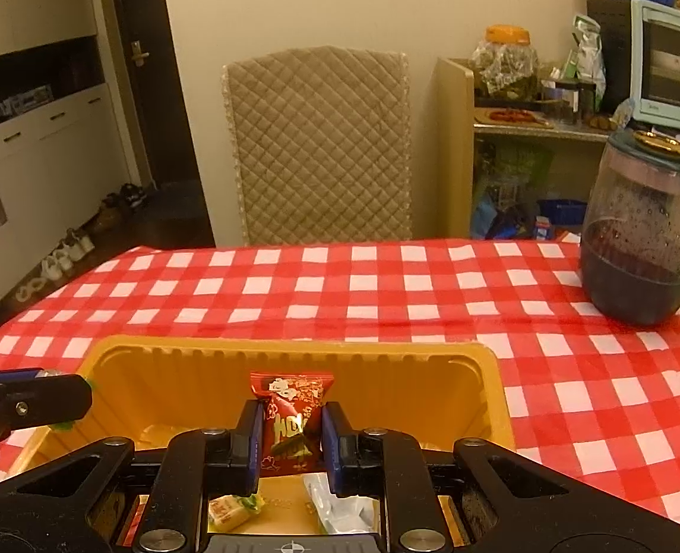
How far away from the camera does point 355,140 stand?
99.8 centimetres

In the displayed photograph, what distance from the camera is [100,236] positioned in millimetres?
2416

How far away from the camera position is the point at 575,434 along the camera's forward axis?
26.5 centimetres

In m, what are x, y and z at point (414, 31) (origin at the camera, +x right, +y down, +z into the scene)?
(0.212, -0.648, 1.043)

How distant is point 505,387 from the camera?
309 millimetres

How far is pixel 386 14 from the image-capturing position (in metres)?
1.026

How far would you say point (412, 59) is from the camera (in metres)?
1.083

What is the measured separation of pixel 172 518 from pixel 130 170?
10.681ft

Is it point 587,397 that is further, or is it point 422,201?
point 422,201

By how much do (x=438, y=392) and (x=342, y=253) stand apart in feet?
0.842

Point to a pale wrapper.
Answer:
[337, 501]

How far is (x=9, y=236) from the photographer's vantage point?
1.774 meters

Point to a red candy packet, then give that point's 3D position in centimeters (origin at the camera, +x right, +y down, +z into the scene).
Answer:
[291, 418], at (-1.4, 4.3, 13.1)

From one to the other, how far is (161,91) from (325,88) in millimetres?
2263

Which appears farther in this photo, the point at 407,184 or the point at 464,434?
the point at 407,184

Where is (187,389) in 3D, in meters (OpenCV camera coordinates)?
(-0.103, 0.077, 0.284)

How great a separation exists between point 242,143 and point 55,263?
1.632 metres

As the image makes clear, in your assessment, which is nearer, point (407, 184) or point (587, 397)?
point (587, 397)

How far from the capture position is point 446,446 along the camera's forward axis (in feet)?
0.854
